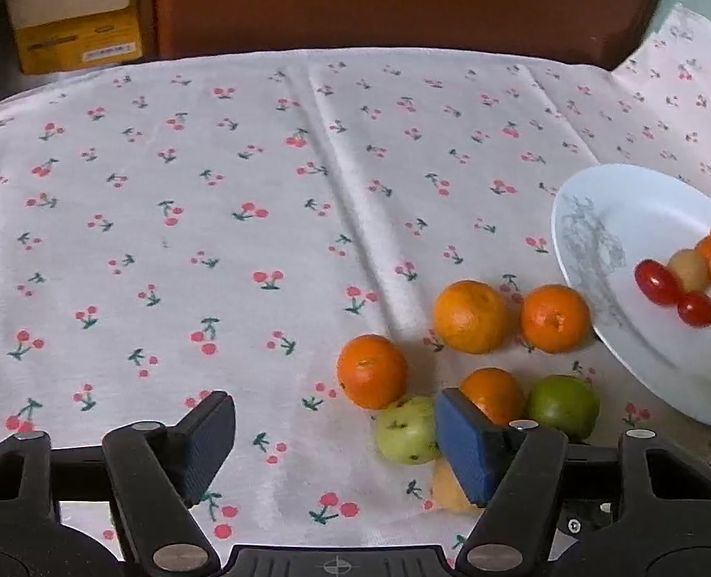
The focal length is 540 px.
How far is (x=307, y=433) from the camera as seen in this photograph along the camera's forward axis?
0.209 metres

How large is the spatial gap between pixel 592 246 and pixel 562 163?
8.7cm

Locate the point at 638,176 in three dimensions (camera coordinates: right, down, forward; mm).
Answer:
(203, -79, 340)

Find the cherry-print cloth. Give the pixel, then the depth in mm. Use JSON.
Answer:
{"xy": [194, 235], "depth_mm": 261}

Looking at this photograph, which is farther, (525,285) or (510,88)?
(510,88)

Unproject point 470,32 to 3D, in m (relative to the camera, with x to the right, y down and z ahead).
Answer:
(0.098, -0.213, 0.405)

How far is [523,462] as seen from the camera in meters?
0.087

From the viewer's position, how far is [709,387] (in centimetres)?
24.2

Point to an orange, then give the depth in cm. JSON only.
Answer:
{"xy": [491, 392], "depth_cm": 20.3}

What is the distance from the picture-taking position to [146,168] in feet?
0.935

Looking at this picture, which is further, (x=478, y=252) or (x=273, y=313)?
(x=478, y=252)

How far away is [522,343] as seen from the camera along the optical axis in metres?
0.251

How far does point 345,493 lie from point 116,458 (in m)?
0.127

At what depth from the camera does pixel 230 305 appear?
0.240 meters

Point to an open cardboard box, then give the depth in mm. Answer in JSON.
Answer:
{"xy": [73, 6], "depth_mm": 396}

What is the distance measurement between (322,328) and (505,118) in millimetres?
231

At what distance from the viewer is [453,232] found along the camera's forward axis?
0.290 meters

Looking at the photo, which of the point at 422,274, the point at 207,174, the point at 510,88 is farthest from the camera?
the point at 510,88

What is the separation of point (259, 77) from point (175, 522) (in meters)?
0.336

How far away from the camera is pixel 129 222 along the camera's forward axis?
259 mm
